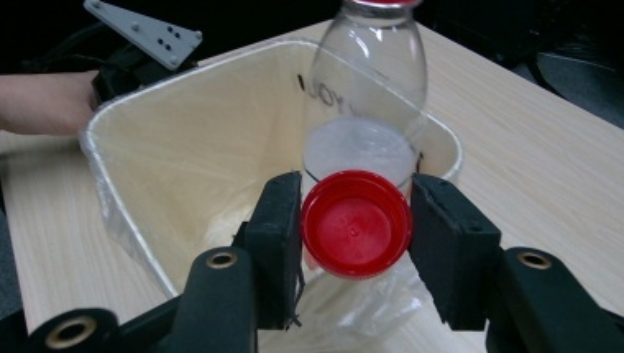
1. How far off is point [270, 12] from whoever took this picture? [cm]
Roughly 77.2 cm
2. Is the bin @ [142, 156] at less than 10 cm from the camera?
No
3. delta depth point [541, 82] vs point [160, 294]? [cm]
Roughly 127.8 cm
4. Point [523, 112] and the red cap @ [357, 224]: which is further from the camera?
Point [523, 112]
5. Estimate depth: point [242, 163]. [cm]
Roughly 29.9 cm
